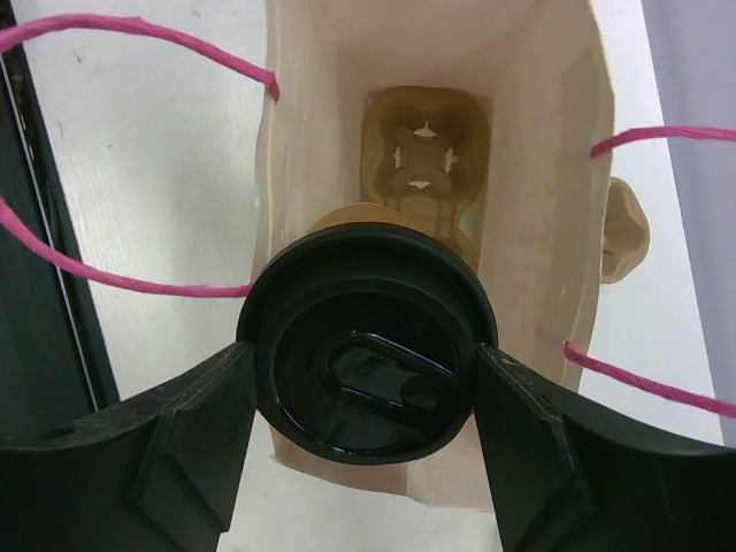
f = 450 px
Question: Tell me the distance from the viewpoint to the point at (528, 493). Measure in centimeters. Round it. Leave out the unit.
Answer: 10

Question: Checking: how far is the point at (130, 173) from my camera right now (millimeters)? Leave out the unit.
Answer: 382

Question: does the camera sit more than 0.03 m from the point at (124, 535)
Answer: Yes.

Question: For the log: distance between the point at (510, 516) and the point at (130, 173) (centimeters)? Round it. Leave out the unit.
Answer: 39

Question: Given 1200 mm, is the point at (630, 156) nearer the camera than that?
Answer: Yes.

